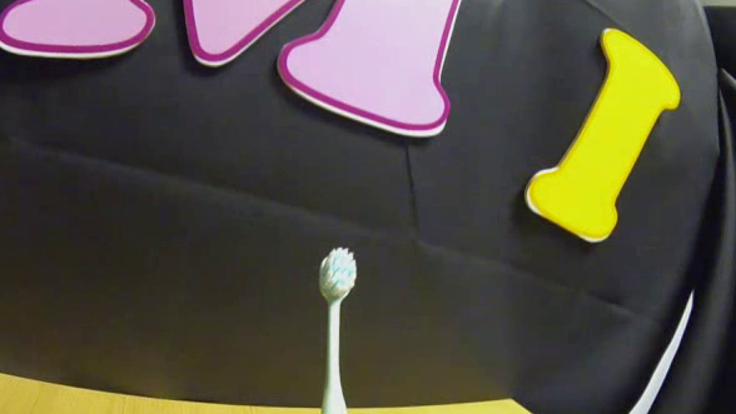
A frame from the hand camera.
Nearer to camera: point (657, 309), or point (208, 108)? That would be point (208, 108).
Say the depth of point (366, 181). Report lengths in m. That's 0.332 m.
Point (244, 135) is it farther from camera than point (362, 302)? no
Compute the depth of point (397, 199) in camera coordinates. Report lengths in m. 0.348 m.
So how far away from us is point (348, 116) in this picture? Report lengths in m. I'd say 0.312 m.
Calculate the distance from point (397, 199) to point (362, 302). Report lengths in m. roughly 0.112 m
